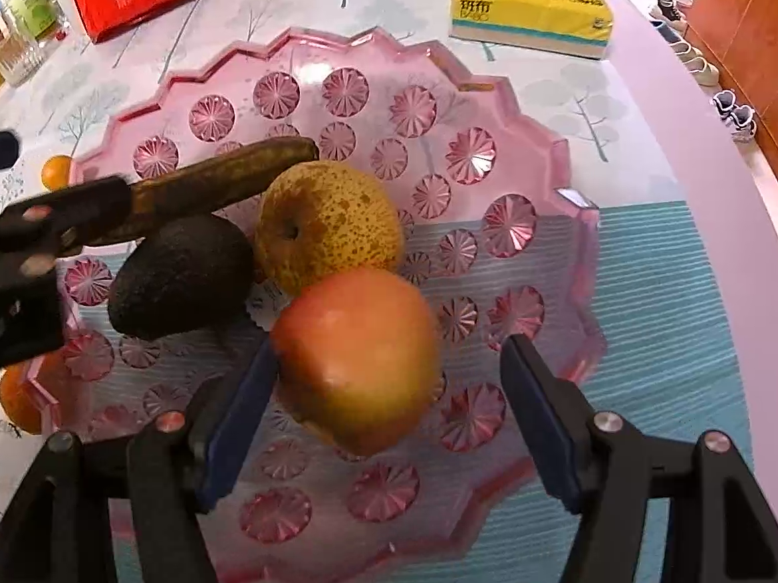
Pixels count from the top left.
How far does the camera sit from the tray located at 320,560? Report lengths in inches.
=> 3.9
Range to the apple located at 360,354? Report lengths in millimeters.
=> 112
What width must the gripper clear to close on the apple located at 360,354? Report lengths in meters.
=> 0.055
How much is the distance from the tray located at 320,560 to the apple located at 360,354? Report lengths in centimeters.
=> 7.4
